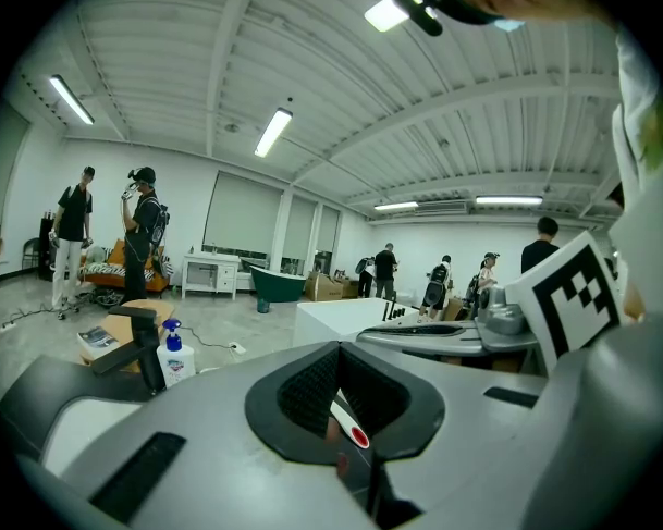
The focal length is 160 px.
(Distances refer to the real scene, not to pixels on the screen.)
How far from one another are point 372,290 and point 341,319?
315.7 cm

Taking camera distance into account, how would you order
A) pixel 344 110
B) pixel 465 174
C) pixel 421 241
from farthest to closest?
pixel 421 241 → pixel 465 174 → pixel 344 110

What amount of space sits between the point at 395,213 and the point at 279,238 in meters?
3.330

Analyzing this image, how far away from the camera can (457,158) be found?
1823mm

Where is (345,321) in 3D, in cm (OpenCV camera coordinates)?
(12.0, 48.7, 136.2)

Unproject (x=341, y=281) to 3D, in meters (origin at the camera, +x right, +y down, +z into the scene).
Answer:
(0.261, 0.436, 4.339)

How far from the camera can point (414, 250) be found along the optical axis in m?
4.239

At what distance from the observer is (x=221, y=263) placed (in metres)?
2.640

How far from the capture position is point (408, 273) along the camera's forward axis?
14.142 ft

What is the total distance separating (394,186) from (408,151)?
121.0 centimetres

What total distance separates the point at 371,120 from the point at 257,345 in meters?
3.011

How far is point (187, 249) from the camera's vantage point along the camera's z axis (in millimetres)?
2710

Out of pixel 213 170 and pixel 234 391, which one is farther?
pixel 213 170

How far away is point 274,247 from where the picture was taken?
375.7cm

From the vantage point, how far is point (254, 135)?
6.942 ft

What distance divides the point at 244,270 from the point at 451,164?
4594mm

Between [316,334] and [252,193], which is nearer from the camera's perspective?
[316,334]

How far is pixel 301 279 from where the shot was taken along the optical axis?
3.463 meters

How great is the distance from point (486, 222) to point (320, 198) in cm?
422.3

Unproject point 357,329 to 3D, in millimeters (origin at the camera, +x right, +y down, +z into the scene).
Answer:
(205, 509, 1238)

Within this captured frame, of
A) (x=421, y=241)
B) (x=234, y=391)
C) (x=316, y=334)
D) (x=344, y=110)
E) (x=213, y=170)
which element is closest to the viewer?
(x=234, y=391)

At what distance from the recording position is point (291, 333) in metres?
2.072

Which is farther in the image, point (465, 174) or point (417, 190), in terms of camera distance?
point (417, 190)
